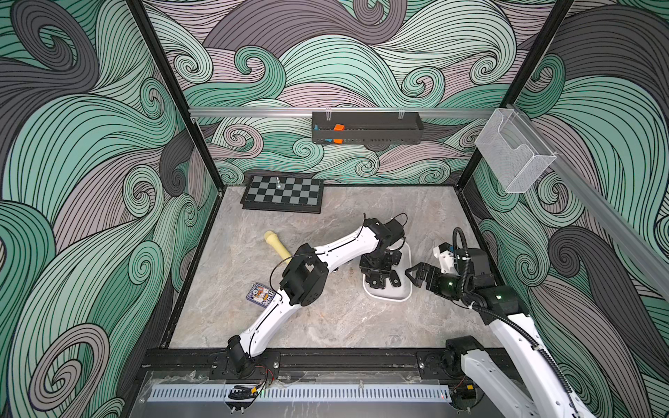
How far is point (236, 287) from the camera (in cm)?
91.4
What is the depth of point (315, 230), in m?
1.070
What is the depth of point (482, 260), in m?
0.566
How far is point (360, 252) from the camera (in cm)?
65.5
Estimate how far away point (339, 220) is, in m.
1.105
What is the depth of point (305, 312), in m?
0.853
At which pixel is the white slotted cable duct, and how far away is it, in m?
(438, 392), 0.709 m
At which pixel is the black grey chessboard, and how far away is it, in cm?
(263, 192), 115.5 cm
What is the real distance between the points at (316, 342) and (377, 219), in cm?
43.4
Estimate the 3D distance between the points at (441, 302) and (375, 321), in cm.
24.6
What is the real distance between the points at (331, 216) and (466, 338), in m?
0.645
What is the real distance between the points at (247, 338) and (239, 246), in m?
0.444
